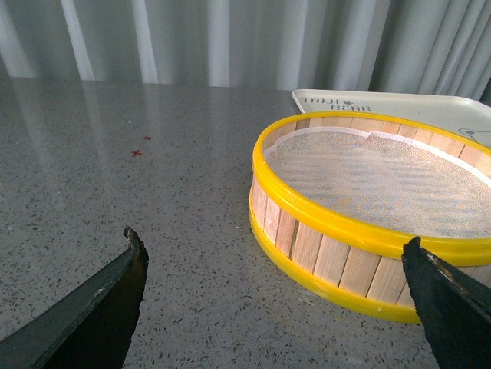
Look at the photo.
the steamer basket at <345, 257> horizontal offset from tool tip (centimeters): right: 5.2
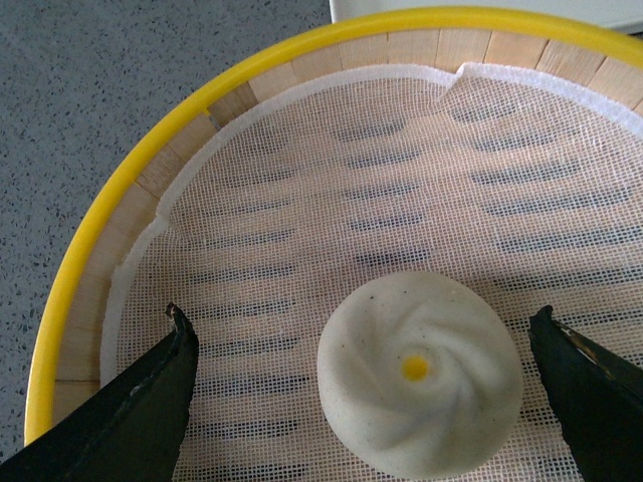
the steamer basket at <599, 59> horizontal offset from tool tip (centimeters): right: 8.0
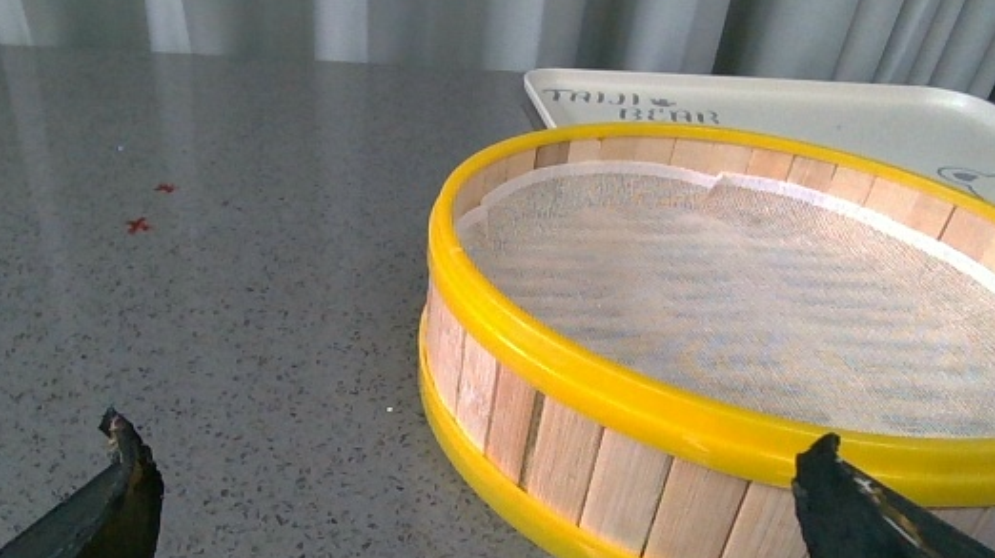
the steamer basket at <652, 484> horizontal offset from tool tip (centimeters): right: 5.3
